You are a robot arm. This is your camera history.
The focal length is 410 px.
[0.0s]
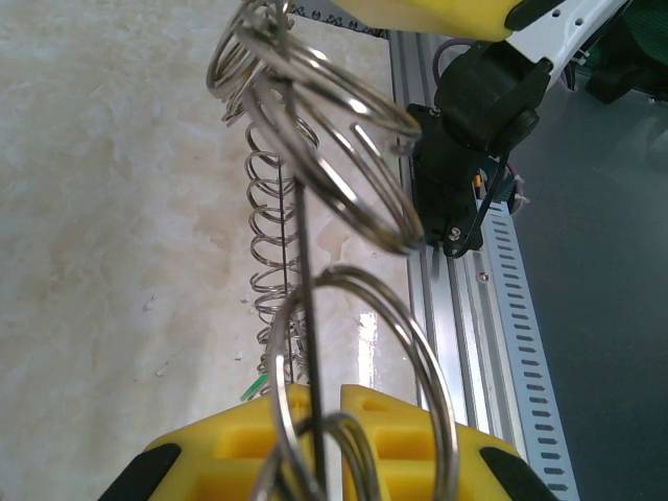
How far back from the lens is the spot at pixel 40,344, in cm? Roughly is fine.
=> 28 cm
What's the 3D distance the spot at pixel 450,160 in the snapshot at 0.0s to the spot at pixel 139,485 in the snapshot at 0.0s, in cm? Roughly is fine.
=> 40 cm
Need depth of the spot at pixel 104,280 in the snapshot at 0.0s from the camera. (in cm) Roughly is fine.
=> 31 cm
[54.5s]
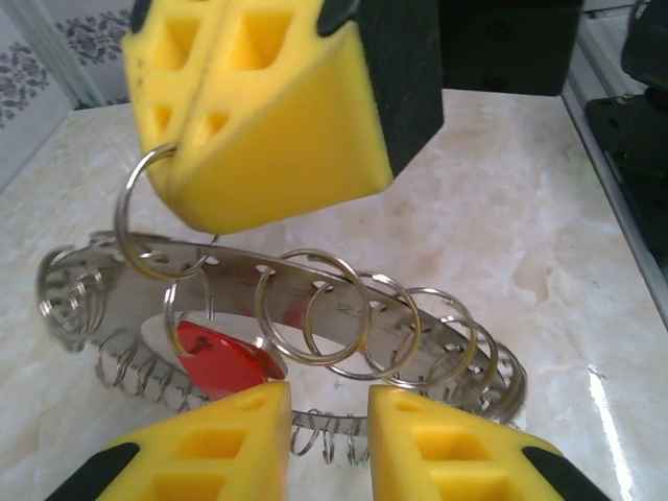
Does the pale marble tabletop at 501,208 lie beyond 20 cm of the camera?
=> yes
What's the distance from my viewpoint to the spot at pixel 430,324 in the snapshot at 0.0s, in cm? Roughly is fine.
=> 36 cm
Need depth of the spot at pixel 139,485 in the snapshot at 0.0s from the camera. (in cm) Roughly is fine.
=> 5 cm
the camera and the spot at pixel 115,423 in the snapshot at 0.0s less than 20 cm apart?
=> no
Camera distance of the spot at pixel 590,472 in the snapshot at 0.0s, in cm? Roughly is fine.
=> 33 cm
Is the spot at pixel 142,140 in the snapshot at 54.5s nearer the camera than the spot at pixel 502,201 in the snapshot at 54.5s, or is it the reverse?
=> the spot at pixel 142,140 in the snapshot at 54.5s
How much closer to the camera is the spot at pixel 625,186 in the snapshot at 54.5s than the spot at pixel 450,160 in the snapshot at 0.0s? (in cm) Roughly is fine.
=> 7 cm
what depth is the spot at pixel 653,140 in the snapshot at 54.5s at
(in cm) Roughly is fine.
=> 33 cm
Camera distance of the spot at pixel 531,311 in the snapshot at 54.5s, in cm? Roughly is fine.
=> 29 cm
